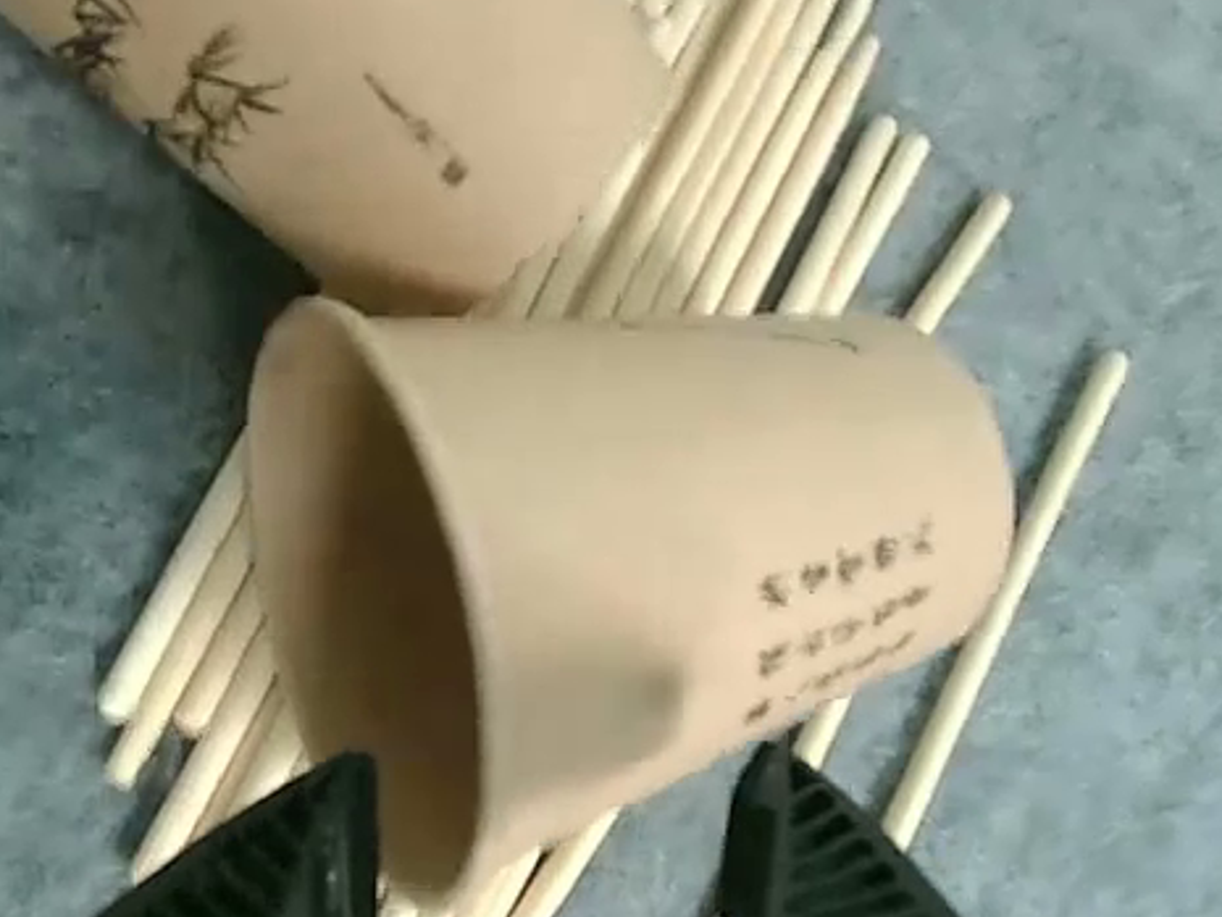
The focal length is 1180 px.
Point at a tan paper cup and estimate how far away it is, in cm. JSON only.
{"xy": [568, 558], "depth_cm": 12.4}
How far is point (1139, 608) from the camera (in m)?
0.26
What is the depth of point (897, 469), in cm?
15.4
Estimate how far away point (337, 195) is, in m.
0.15
